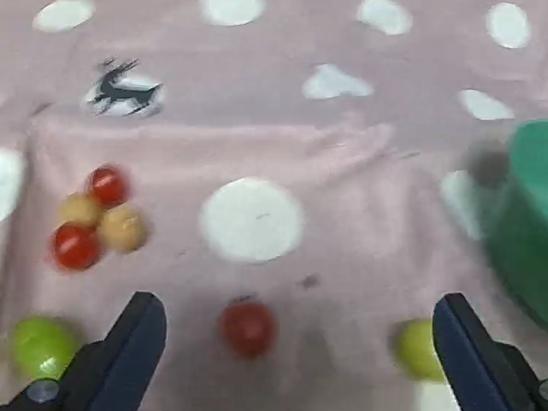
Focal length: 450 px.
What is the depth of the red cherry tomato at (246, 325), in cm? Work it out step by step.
Physical size ≈ 3.2 cm
Opposite edges: (229, 304), (268, 351)
Apparent size = √((268 - 229)² + (351 - 304)²) = 61 px
Distance = focal length × physical size / apparent size = 450 × 3.2 / 61 = 23.6 cm
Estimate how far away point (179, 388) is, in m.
0.21
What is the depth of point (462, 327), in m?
0.09
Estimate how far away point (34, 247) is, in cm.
23.6
